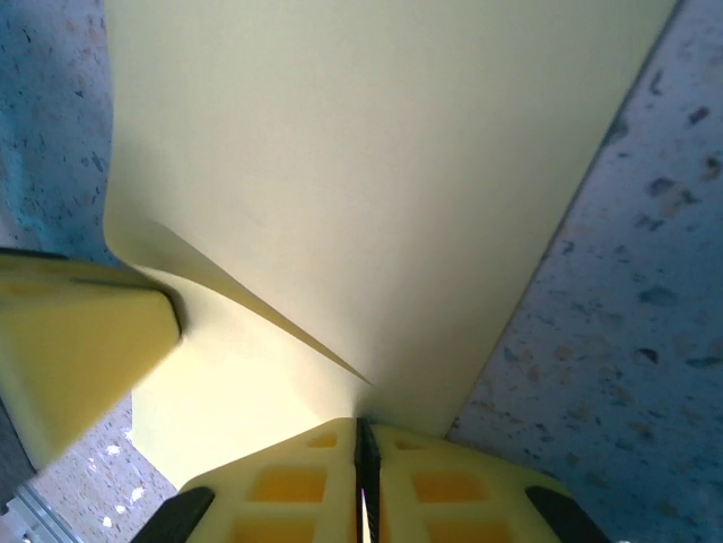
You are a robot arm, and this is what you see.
Measured from the camera, point 98,410 is 0.094 m away.
Point 196,117 and point 219,457 differ in depth, and the closer of them is point 196,117.
The camera sees point 54,494 at a depth of 0.262 m.
Depth comparison of point 205,218 and point 498,197: the farther is point 205,218.
